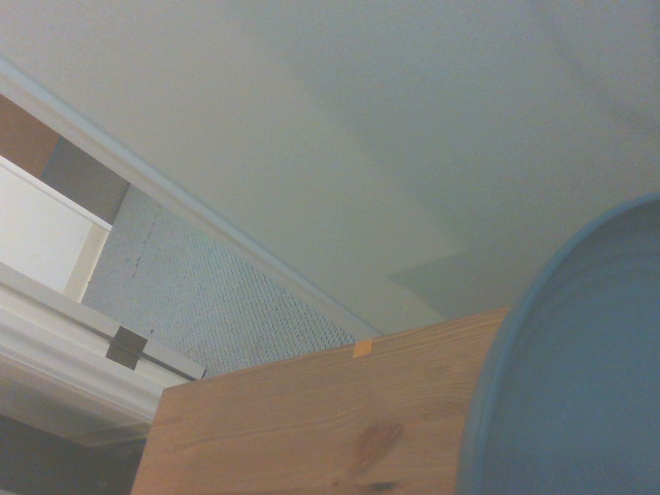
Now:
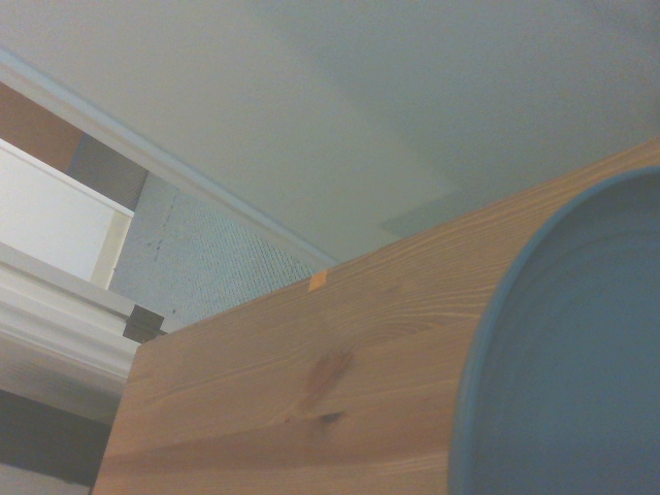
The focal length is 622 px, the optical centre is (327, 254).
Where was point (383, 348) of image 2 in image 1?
[434, 424]
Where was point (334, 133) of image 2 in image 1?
[358, 192]
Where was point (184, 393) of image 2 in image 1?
[219, 443]
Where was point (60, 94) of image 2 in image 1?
[98, 136]
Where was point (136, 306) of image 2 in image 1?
[121, 328]
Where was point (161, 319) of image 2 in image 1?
[144, 341]
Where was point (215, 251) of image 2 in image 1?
[197, 273]
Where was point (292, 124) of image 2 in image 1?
[319, 181]
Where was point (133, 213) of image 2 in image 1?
[111, 227]
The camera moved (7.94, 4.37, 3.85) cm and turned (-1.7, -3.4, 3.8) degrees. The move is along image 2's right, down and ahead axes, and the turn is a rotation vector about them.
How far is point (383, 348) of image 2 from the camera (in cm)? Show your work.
In image 1: (434, 424)
Lens distortion: small
Corrected for the turn = (434, 424) rotated by (1.7, 3.4, -3.8) degrees = (482, 398)
Parallax in x = 482 - 383 = 99 px
Pixels from centre = 482 - 327 = 155 px
Depth = (focal length · move right - pixels from centre · move ahead) / parallax = (622 · 7.94 - 155 · 3.85) / 99 = (4938.68 - 596.75) / 99 = 4341.93 / 99 = 43.9 cm
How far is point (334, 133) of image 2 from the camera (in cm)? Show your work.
In image 1: (358, 192)
Lens distortion: small
Corrected for the turn = (358, 192) rotated by (1.7, 3.4, -3.8) degrees = (390, 170)
Parallax in x = 390 - 334 = 56 px
Pixels from centre = 390 - 327 = 63 px
Depth = (focal length · move right - pixels from centre · move ahead) / parallax = (622 · 7.94 - 63 · 3.85) / 56 = (4938.68 - 242.55) / 56 = 4696.13 / 56 = 83.9 cm
